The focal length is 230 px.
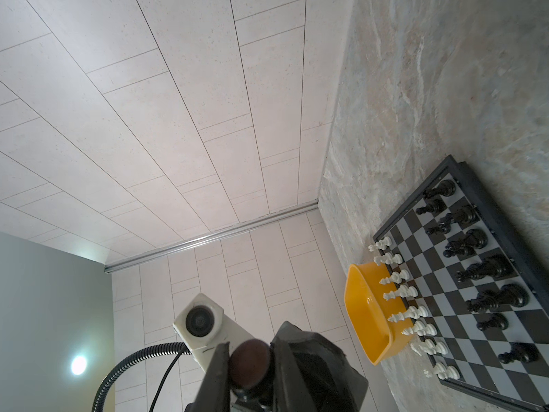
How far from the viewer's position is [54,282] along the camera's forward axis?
679mm

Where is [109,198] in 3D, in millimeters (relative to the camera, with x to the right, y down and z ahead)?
(-467, -20, 615)

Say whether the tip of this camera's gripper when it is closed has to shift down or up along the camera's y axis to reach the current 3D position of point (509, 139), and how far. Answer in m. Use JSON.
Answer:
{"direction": "up", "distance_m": 0.112}

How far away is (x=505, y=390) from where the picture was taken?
269mm

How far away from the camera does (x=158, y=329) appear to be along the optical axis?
2.752 feet

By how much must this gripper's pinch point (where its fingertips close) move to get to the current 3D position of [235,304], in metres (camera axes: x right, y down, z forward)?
(-0.145, 0.301, 0.771)

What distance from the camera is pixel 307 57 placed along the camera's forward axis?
489mm

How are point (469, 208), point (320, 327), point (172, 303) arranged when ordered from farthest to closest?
point (172, 303)
point (320, 327)
point (469, 208)

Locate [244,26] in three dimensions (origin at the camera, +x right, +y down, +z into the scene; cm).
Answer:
(-5.4, -28.3, 40.8)

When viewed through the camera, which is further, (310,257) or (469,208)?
(310,257)

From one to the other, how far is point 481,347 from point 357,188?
338mm

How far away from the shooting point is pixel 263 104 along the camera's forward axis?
540 mm

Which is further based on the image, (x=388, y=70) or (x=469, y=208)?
(x=388, y=70)

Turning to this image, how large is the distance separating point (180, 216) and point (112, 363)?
0.595m

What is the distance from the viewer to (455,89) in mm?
274

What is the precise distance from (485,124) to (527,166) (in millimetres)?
51

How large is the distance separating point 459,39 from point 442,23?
2.9 cm

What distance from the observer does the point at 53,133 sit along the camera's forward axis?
16.91 inches

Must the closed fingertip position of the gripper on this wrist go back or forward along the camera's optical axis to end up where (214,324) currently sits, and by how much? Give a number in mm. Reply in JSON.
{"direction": "forward", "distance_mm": 87}

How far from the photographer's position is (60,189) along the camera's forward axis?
0.537 m

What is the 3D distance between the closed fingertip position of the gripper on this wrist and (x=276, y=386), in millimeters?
29

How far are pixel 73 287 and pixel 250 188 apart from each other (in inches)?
27.80

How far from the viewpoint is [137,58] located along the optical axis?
0.386m

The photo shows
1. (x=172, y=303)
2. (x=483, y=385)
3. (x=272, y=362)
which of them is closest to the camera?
(x=272, y=362)

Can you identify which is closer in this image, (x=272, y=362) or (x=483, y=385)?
(x=272, y=362)

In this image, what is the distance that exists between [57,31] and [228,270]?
0.776 meters

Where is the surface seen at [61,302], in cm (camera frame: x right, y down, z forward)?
(-70.4, 29.5, 68.1)
